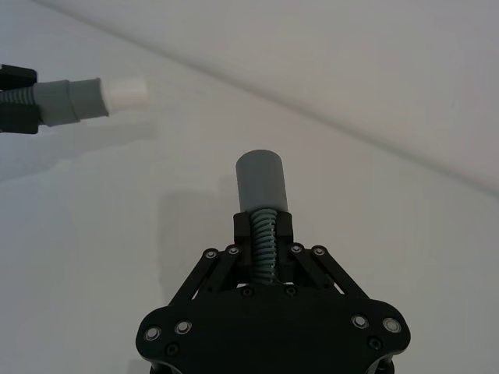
the grey socket at (x=260, y=178) real width: 0.026 meters
the grey socket at (x=260, y=178) z-depth: 0.162 meters
